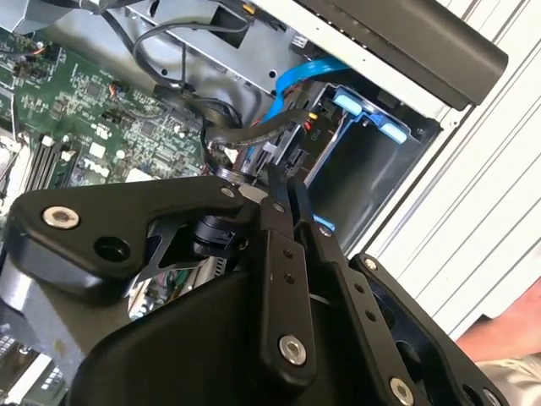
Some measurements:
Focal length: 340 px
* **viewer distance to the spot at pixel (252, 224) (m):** 0.112
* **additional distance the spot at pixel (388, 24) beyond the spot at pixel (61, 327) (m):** 0.100
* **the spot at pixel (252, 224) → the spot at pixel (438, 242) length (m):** 0.346
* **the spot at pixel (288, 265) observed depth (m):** 0.090
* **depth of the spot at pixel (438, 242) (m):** 0.390
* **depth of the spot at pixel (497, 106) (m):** 0.331
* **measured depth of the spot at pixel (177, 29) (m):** 0.229
